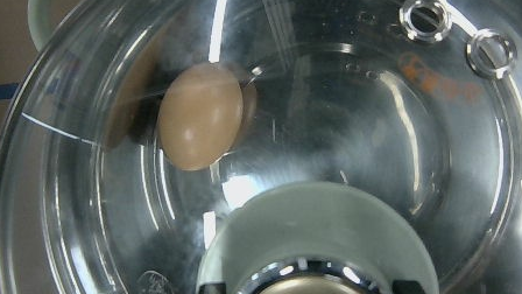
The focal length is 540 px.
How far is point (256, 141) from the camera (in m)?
0.30
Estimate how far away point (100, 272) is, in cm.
23.8
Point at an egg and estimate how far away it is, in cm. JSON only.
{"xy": [199, 119], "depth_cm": 27.2}
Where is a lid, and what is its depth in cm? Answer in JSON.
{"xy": [310, 18], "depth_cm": 26.0}
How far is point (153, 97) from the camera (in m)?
0.26
